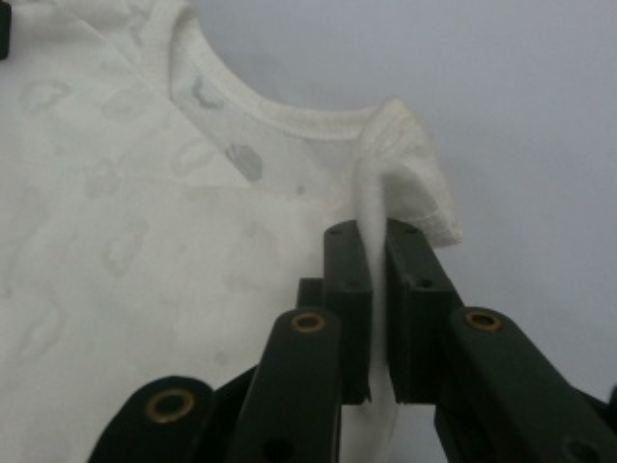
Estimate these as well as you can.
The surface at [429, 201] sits 109mm from the camera.
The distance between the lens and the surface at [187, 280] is 125mm.
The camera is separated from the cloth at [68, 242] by 137mm.
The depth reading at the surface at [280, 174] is 150mm.
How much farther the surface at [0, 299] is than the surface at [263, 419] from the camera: 74mm.
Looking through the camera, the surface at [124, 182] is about 154mm away.
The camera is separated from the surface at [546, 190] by 148mm.
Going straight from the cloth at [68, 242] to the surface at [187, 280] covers 44mm.
